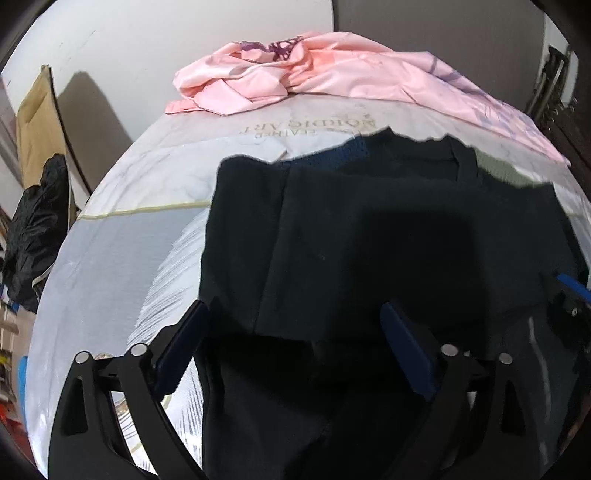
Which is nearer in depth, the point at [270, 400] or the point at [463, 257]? the point at [270, 400]
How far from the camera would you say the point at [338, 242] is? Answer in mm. 140 mm
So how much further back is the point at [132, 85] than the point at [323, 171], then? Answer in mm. 297 mm
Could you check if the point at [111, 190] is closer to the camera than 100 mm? no
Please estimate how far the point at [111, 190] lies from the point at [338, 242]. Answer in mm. 331 mm
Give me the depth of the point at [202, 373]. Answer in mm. 110 mm
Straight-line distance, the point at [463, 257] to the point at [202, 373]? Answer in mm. 184 mm
